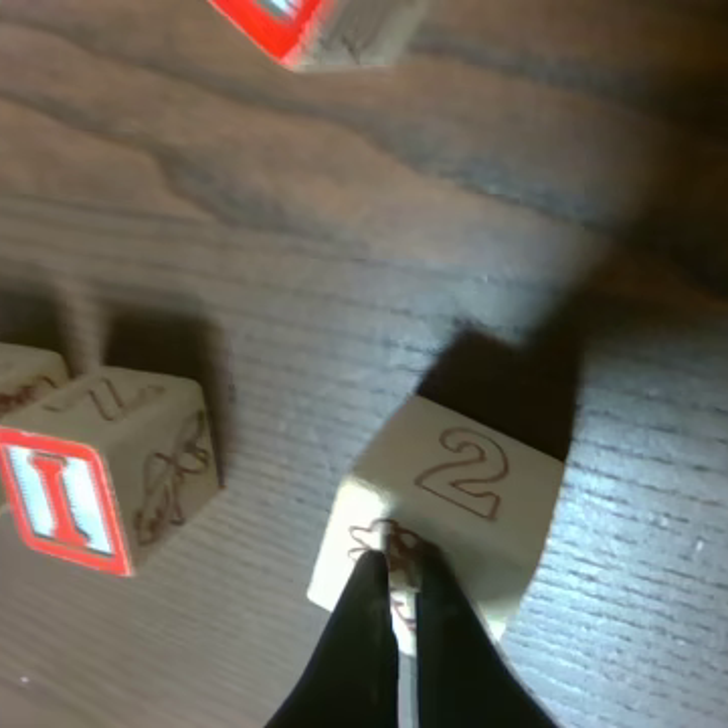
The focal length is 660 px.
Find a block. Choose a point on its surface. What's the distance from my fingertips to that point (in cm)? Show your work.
Where the fingertips would meet: pixel (382, 602), depth ≈ 9.5 cm
Block: pixel (104, 453), depth ≈ 11.8 cm
Ahead = object depth − fingertip depth = 11.8 − 9.5 = 2.3 cm
Right of the fingertips ≈ -5.0 cm
Down from the fingertips ≈ -1.8 cm
Distance = √(ahead² + right² + down²) = √(2.3² + (-5.0)² + (-1.8)²) = 5.8 cm
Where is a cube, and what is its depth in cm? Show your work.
Location: (445, 484)
Edge pixels: (337, 490), (530, 579)
Size in pixels = √((530 − 337)² + (579 − 490)²) = 213 px
Real size ≈ 3.1 cm
Depth = focal length × real size / size in pixels = 660 × 3.1 / 213 = 9.6 cm
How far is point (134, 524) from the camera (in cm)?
12.5
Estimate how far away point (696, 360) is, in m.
0.10
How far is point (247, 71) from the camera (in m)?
0.11
